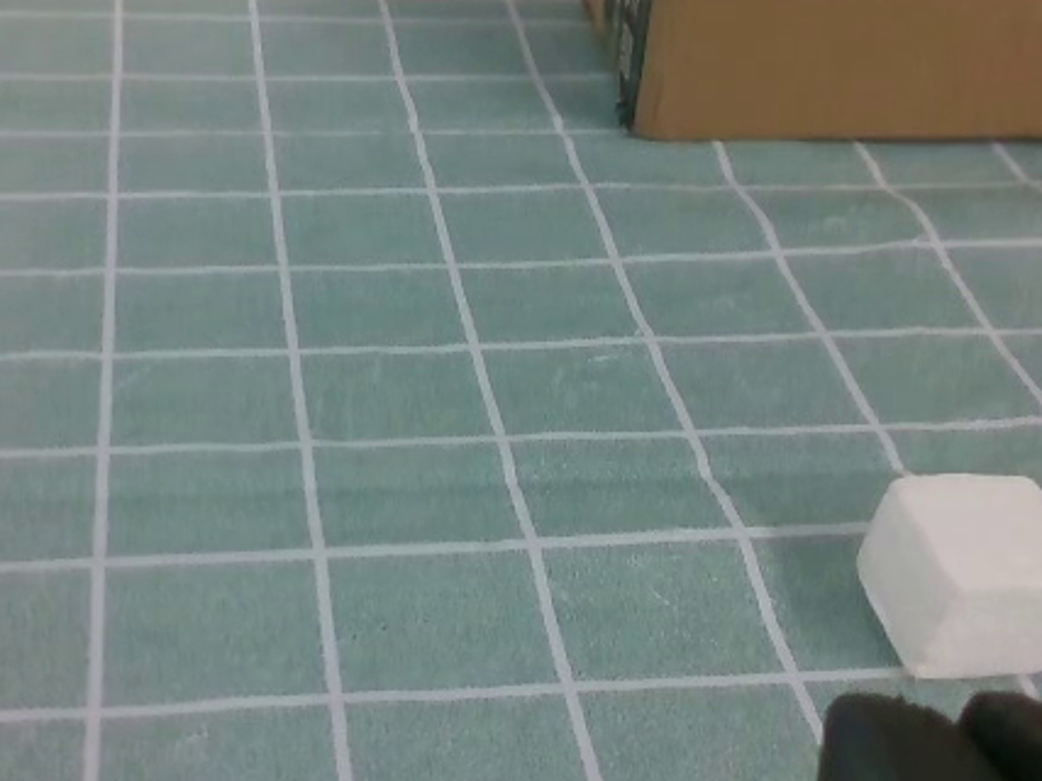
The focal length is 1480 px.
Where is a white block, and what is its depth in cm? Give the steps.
Location: (977, 577)
Endpoints: (977, 474), (977, 677)
Span in pixels = 677 - 474 = 203 px
Physical span ~ 4.3 cm
Distance from the camera = focal length * physical span / span in pixels = 1480 * 4.3 / 203 = 31.3 cm
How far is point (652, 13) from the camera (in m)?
0.443
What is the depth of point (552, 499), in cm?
34.3
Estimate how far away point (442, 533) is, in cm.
33.3
